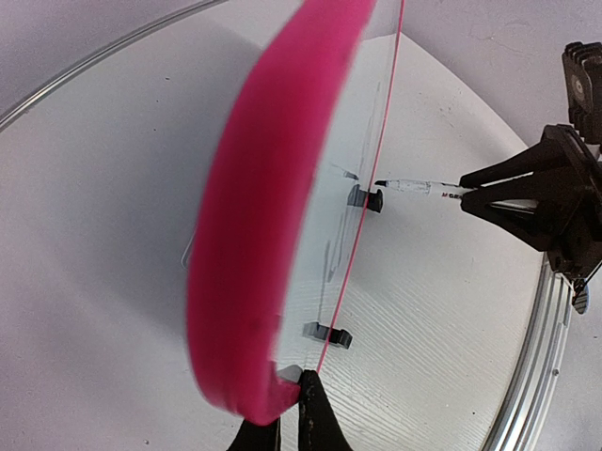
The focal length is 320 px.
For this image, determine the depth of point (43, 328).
22.0 centimeters
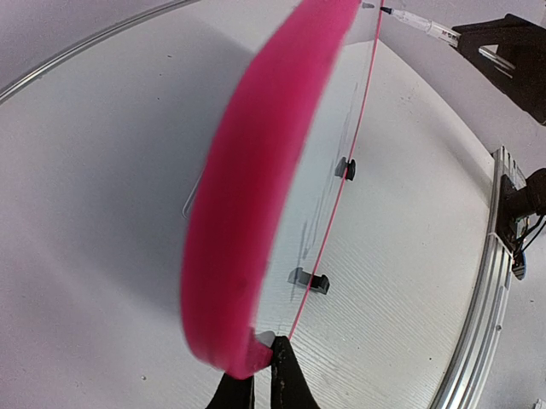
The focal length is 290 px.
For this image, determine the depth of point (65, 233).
24.1 centimeters
